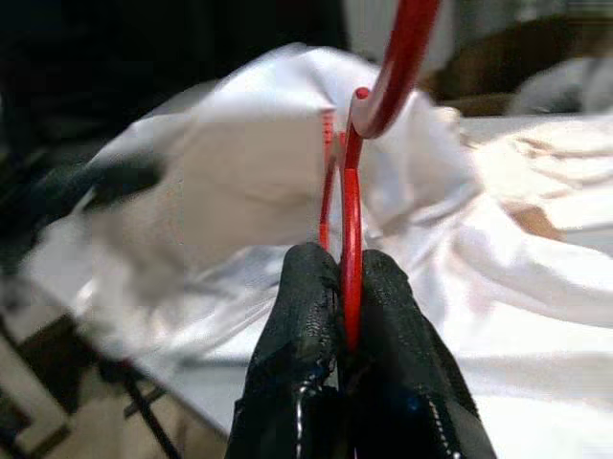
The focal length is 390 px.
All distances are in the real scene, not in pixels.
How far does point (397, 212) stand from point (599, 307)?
0.158 m

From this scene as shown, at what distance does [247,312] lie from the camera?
11.80 inches

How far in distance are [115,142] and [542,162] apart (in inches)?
18.97

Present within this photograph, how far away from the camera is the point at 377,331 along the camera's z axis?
0.065 m

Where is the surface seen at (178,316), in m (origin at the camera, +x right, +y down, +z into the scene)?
(-0.112, 0.078, 0.334)

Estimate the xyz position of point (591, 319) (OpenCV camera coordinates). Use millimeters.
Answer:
(201, 66, 271)

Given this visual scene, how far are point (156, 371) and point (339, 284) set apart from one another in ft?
0.974

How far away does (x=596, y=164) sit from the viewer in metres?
0.466

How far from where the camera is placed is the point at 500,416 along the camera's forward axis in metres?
0.229

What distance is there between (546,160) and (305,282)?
0.520 meters

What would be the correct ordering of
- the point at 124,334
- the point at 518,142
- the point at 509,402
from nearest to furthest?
the point at 509,402 < the point at 124,334 < the point at 518,142

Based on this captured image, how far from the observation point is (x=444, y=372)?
0.061 metres

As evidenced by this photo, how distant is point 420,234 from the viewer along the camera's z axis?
1.020ft

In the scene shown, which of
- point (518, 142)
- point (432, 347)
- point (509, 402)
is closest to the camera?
point (432, 347)

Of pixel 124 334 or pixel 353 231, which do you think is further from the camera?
pixel 124 334

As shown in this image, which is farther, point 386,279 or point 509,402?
point 509,402

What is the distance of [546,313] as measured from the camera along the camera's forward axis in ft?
0.930

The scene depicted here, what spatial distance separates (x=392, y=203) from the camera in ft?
0.953

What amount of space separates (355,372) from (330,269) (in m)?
0.023

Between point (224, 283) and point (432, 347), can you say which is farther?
point (224, 283)

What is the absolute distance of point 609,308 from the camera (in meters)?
0.274

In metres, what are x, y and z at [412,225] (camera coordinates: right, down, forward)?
(0.084, -0.001, 0.308)

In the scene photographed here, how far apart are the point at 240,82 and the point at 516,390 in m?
0.249
